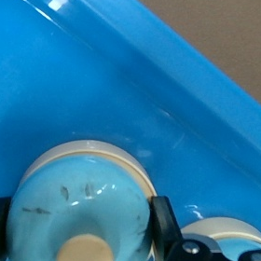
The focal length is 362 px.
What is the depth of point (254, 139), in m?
0.139
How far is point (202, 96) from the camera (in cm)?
13.5
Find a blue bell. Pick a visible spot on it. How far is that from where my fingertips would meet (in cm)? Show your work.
Where the fingertips would meet: at (79, 212), depth ~ 16.4 cm
Blue bell: at (82, 227), depth ~ 12.6 cm
Forward = object depth - fingertip depth = 12.6 - 16.4 = -3.8 cm
Right of the fingertips ~ 0.3 cm
Down from the fingertips ~ -0.8 cm
Straight-line distance = sqrt(forward**2 + right**2 + down**2) = sqrt((-3.8)**2 + 0.3**2 + (-0.8)**2) = 3.9 cm
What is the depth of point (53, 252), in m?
0.126
